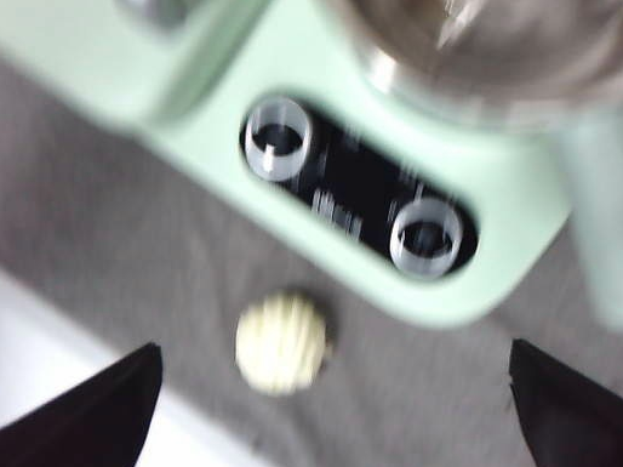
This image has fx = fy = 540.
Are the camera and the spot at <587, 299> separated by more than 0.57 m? no
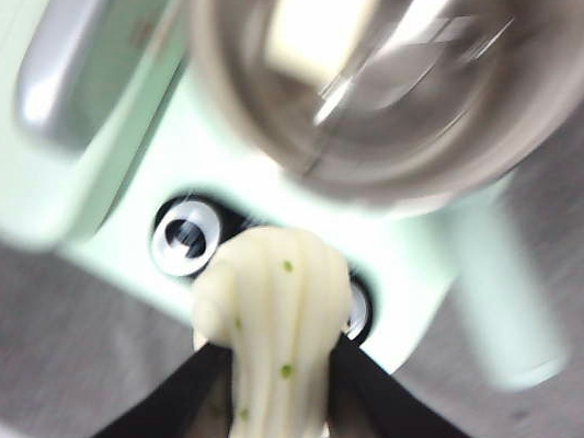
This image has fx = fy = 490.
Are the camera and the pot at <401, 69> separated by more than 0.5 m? no
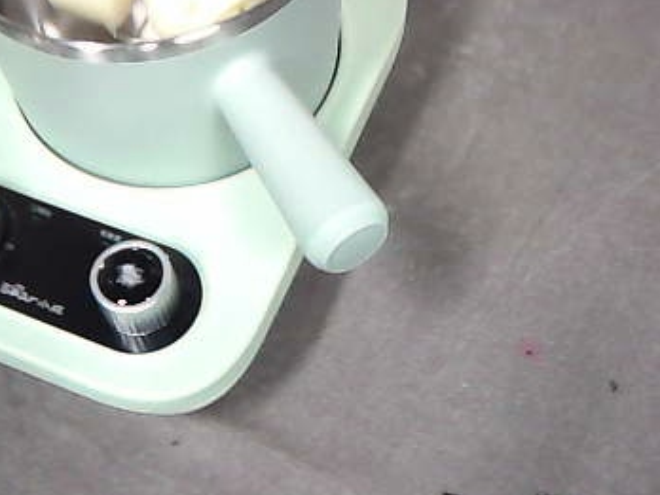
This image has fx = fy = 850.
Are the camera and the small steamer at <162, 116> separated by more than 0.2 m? yes
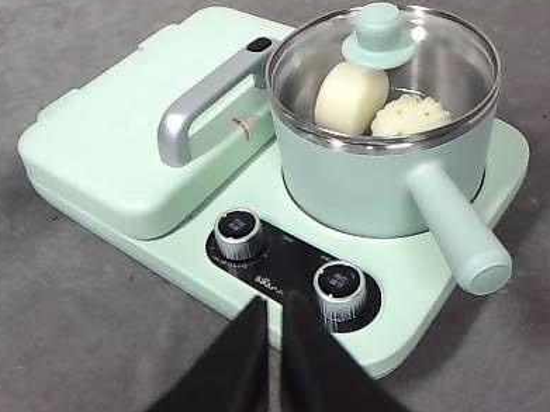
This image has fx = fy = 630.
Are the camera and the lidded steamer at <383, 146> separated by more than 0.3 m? yes
